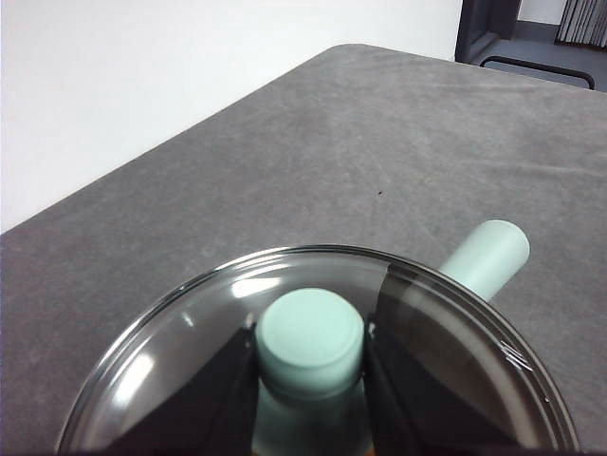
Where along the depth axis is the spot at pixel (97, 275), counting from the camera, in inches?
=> 15.4 inches from the camera.
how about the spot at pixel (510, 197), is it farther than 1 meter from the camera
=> no
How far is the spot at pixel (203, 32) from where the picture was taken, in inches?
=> That's 21.9 inches.
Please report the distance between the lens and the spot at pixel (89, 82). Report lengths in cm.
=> Close to 46.2 centimeters.
